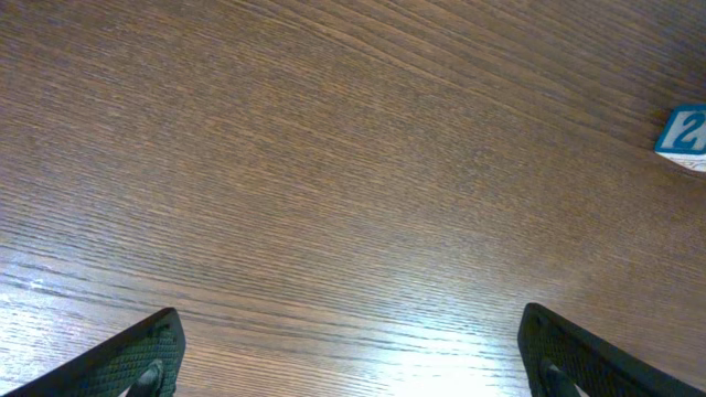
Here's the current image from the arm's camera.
To center on the blue-edged block, the arm must translate right.
Measured along the approach axis, the fingertips are short of the blue-edged block by twelve centimetres.
In the wrist view, the vertical jog that puts the tool tip in line with the blue-edged block is one centimetre up.
